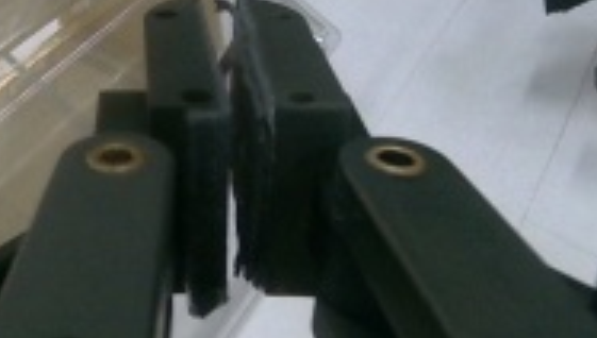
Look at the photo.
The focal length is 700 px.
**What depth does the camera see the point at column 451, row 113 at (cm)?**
Roughly 45.0 cm.

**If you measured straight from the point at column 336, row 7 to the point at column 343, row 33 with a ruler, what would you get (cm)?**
Roughly 2.9 cm.

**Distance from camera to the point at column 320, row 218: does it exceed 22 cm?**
No.

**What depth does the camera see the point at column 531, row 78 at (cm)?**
Roughly 49.0 cm.

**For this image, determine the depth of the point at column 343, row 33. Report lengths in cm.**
Roughly 48.1 cm.

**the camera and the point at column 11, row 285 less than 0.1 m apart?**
Yes.

